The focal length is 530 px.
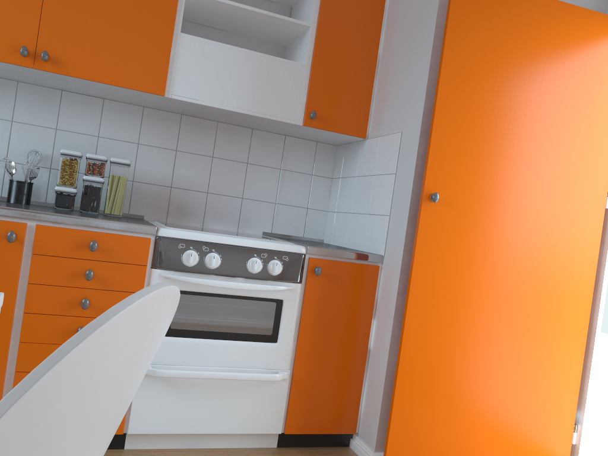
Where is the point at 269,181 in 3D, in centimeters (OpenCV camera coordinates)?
(-10, -22, 282)

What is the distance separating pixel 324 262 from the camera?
2.22 m

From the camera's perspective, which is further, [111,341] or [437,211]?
[437,211]

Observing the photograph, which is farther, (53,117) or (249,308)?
(53,117)

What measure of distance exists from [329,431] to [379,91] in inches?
62.8

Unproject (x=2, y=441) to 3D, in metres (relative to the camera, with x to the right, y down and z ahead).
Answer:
(-0.19, 0.15, 0.36)

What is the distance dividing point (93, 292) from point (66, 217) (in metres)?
0.29

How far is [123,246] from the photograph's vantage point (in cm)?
195

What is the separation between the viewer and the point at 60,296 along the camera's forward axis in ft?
6.18

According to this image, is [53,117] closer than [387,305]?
No

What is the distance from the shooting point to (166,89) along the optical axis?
2.29 metres

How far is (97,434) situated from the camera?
533mm

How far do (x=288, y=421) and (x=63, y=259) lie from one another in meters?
1.11

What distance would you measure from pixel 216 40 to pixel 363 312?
5.09 ft

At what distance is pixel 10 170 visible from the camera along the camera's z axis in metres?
2.21

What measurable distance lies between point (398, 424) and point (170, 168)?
159 centimetres

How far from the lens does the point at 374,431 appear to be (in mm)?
2199

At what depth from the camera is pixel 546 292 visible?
223 cm

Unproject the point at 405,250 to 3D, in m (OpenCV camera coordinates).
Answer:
(0.49, 0.12, 2.18)

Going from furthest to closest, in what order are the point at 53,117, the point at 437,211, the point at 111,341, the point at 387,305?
the point at 53,117 → the point at 387,305 → the point at 437,211 → the point at 111,341

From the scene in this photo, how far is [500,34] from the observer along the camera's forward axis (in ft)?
7.00

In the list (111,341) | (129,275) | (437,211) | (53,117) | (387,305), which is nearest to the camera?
(111,341)

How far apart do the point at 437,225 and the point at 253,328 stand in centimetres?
84
